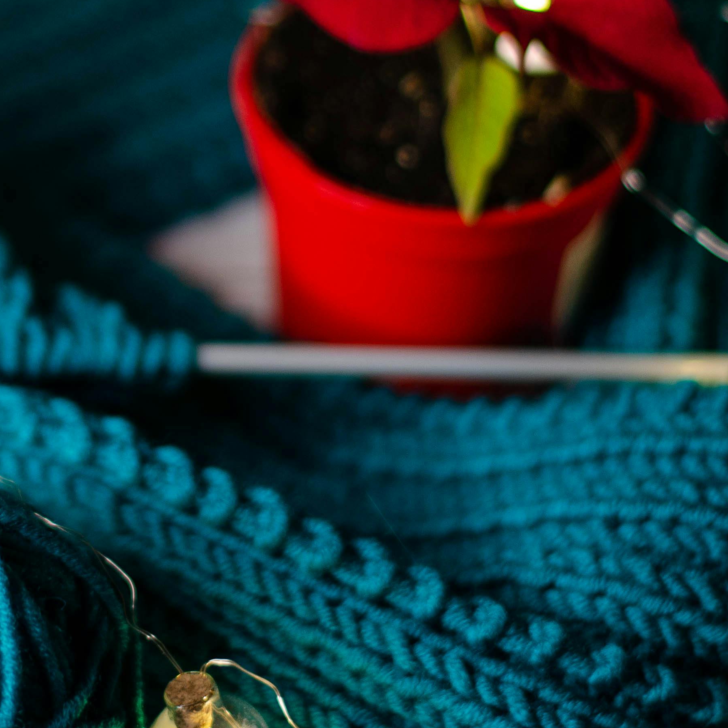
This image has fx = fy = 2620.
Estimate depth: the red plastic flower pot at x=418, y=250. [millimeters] Its depth is about 473 mm.
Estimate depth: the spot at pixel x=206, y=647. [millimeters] Its depth is about 449 mm.
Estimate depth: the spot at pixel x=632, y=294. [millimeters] Its depth is about 508 mm.
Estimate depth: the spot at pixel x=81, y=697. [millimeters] Its depth is about 405 mm.
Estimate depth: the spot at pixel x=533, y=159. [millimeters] Its depth is about 477 mm.
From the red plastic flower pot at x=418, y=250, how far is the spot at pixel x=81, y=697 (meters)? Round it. Straight line: 0.11 m.
